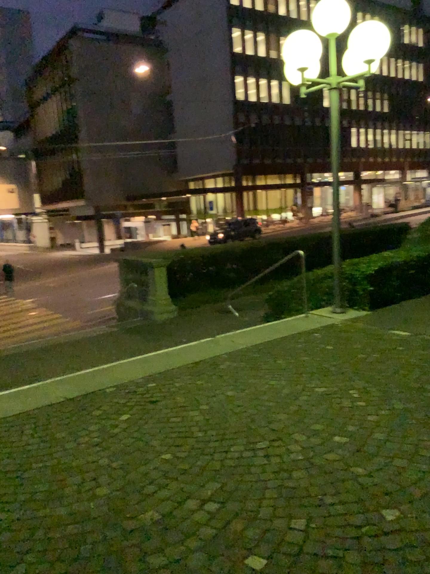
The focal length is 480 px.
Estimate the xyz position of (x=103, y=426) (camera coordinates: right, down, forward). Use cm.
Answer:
(-87, 114, 374)

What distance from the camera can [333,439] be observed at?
128 inches

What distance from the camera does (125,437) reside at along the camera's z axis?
3.51 m

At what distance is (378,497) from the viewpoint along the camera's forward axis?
2.58 meters

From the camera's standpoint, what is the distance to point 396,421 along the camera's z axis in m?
3.46

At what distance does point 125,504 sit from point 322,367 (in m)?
2.61

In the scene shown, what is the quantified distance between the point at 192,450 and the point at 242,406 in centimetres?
81

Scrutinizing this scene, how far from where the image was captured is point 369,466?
9.49 feet

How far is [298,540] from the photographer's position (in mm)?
2303

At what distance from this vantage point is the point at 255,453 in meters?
3.15

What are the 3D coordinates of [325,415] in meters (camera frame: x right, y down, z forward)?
(0.85, 1.02, 3.65)

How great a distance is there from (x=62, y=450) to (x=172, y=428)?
2.61 ft

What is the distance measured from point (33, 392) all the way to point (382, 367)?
3357 mm

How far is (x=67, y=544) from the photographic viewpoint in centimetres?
237

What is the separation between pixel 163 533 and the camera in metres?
2.40

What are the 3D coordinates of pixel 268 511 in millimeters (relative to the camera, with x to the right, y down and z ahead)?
(290, 1223, 2537)
